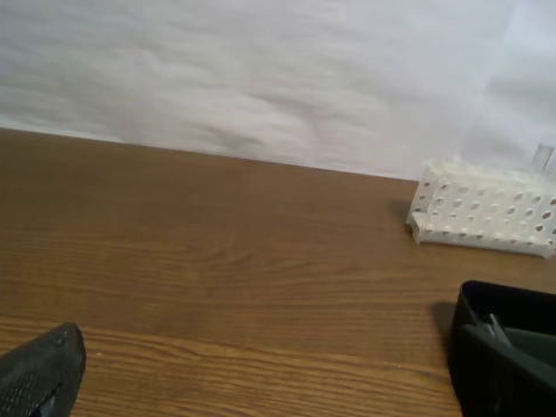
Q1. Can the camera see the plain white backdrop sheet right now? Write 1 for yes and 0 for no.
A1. 1

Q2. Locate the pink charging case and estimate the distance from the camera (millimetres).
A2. I don't see any pink charging case in this image.

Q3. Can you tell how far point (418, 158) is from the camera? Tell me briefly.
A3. Depth: 635 mm.

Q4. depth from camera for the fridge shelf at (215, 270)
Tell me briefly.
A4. This photo doesn't show any fridge shelf.

